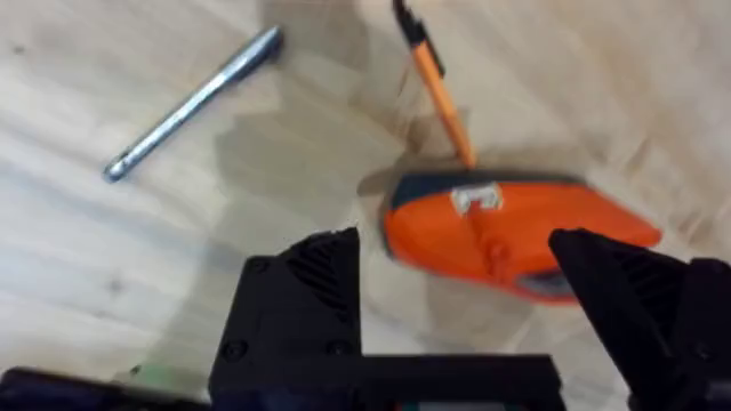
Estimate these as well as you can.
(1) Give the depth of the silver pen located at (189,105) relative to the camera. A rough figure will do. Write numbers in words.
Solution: Twenty-six centimetres
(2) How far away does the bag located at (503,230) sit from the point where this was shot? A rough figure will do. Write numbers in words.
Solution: Thirty centimetres
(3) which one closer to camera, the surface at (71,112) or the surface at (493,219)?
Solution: The surface at (71,112)
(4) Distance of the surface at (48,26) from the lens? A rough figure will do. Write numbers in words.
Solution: Twenty-three centimetres
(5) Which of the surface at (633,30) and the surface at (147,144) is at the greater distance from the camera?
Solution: The surface at (633,30)
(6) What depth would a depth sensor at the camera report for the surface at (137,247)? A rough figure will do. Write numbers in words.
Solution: Thirty centimetres
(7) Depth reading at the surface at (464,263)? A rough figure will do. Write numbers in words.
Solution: Twenty-nine centimetres
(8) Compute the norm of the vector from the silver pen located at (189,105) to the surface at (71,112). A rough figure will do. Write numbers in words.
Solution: Seven centimetres
